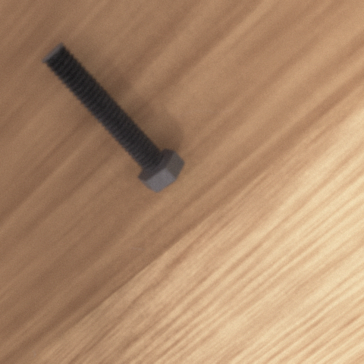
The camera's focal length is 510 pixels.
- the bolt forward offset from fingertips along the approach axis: 27 millimeters
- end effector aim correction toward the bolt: 4 millimeters left and 33 millimeters up
